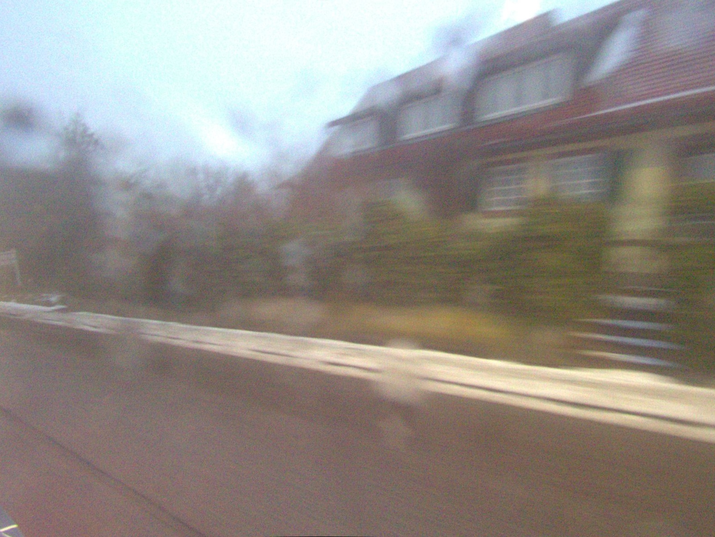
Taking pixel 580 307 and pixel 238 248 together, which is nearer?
pixel 580 307

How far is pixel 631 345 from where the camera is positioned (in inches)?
234

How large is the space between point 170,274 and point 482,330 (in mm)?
8233

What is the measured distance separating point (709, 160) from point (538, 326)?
4.14m

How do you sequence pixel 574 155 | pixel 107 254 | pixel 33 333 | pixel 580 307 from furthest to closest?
pixel 107 254 > pixel 33 333 > pixel 574 155 > pixel 580 307

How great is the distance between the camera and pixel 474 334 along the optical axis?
22.2ft

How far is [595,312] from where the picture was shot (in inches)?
252

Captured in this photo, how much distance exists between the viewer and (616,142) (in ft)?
27.4

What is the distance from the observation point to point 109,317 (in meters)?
12.7

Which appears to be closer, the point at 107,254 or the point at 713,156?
the point at 713,156

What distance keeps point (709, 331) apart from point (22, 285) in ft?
90.8

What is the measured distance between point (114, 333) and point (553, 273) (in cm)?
943

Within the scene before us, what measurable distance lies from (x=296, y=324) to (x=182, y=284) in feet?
12.7

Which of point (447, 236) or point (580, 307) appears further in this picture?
point (447, 236)

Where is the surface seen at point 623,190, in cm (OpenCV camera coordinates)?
(463, -133, 816)

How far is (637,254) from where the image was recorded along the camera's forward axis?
6.48m

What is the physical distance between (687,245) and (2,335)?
44.1 feet

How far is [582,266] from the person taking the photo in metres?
6.07

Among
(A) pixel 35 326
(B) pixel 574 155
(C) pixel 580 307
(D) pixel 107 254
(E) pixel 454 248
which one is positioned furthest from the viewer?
(D) pixel 107 254

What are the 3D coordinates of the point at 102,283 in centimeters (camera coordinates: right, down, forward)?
(-809, 47, 1359)

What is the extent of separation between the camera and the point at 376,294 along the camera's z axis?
7790mm

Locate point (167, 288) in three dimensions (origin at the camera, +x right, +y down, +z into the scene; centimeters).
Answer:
(-493, 52, 1126)

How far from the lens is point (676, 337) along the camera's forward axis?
5347mm
